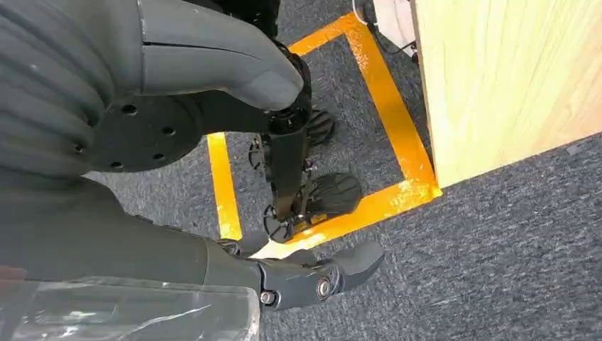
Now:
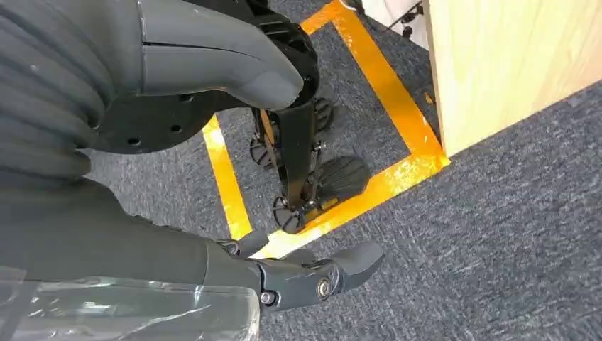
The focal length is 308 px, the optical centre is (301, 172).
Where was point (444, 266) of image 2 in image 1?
[421, 296]
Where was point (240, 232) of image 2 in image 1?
[230, 234]
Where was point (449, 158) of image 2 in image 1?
[441, 189]
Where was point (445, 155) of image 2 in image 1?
[437, 186]
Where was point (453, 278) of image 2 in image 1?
[429, 310]
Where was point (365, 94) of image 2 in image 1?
[368, 112]
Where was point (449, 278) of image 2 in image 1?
[425, 309]
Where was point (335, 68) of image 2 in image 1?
[342, 82]
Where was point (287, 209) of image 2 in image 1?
[275, 219]
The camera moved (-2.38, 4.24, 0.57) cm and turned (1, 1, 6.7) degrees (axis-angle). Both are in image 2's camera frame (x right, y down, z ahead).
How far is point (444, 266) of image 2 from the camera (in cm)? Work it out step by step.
In image 1: (421, 296)
Lens distortion: small
With the camera's turn undone = (421, 296) rotated by (-1, -1, -6.7) degrees = (430, 287)
Disparity in y = 287 - 266 = 21 px
Pixels from centre = 287 - 172 = 115 px
Depth = (focal length · move down - pixels from centre · move ahead) / disparity = (308 · 4.24 - 115 · 0.57) / 21 = (1305.92 - 65.55) / 21 = 1240.37 / 21 = 59.1 cm
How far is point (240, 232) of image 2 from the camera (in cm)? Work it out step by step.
In image 1: (230, 234)
Lens distortion: small
With the camera's turn undone = (230, 234) rotated by (-1, -1, -6.7) degrees = (232, 248)
Disparity in y = 248 - 232 = 16 px
Pixels from centre = 248 - 172 = 76 px
Depth = (focal length · move down - pixels from centre · move ahead) / disparity = (308 · 4.24 - 76 · 0.57) / 16 = (1305.92 - 43.32) / 16 = 1262.6 / 16 = 78.9 cm
